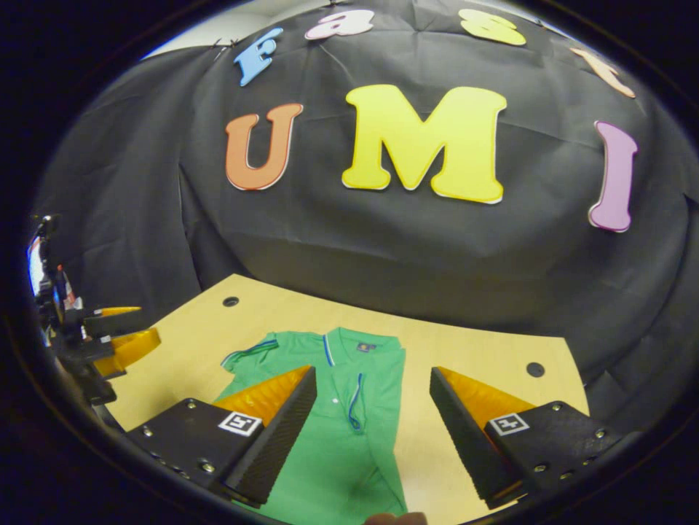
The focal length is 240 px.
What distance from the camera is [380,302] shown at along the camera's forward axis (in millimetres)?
615

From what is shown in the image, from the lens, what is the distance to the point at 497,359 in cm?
39.9

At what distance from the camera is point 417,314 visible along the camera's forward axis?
58.4 cm

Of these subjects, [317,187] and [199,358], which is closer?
[199,358]

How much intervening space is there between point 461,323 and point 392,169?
469mm

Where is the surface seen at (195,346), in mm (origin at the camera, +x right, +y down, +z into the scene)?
(-381, 223, 440)

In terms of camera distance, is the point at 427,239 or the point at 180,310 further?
the point at 180,310

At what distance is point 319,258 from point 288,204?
0.187m

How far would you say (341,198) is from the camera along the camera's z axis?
53.9 cm

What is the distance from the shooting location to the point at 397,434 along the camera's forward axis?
0.267 metres

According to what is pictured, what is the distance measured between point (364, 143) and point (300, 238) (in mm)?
322

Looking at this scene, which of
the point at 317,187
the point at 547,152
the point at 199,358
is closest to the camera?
the point at 547,152

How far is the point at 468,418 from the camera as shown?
71mm

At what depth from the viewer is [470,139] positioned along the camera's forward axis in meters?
0.375

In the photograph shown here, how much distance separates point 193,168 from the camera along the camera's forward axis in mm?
663

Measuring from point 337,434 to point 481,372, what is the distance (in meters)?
0.317

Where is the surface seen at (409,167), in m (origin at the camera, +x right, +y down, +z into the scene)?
(0.125, -0.234, 0.454)
